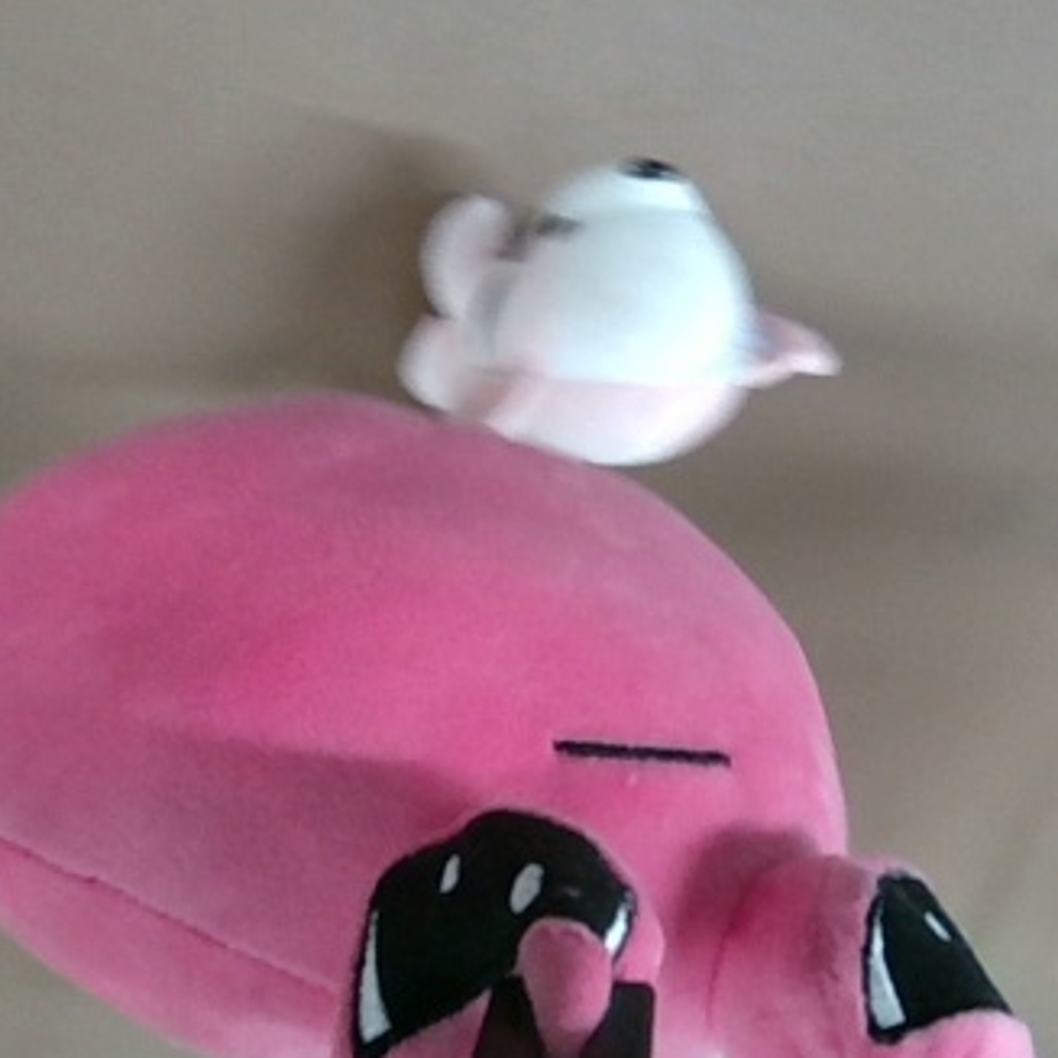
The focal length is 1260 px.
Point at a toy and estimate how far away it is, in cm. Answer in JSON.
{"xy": [596, 334], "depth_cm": 45.1}
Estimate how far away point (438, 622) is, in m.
0.198
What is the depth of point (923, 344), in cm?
72.0
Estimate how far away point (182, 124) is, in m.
0.483
